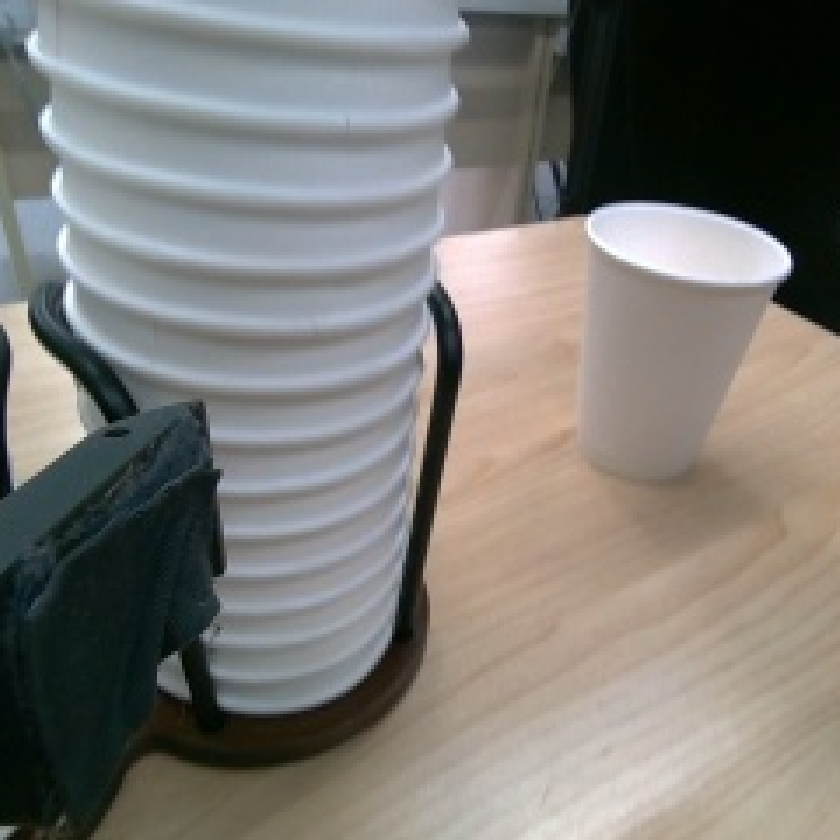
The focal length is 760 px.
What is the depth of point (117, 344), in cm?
16.2
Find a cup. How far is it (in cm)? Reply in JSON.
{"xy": [659, 358], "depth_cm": 31.7}
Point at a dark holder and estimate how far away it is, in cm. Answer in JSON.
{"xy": [190, 729], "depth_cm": 21.9}
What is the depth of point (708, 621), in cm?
29.3
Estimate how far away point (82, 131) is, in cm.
14.2
